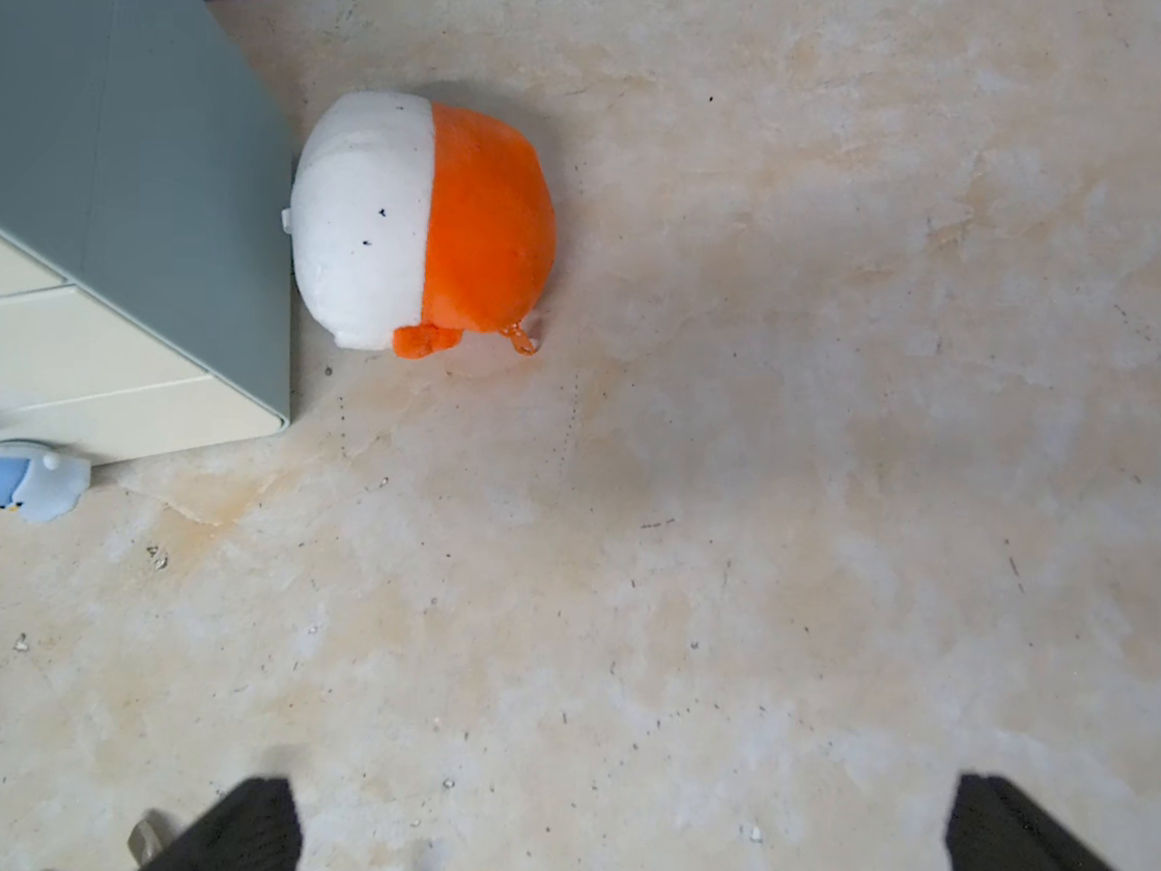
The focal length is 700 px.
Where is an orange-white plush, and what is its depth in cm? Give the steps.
Position in the image: (422, 224)
Endpoints: (290, 206), (554, 250)
Apparent size = √((554 - 290)² + (250 - 206)²) = 268 px
Physical size ≈ 9.2 cm
Depth = focal length × physical size / apparent size = 700 × 9.2 / 268 = 24.0 cm
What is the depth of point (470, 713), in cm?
24.0
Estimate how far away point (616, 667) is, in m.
0.241
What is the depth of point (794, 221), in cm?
29.1
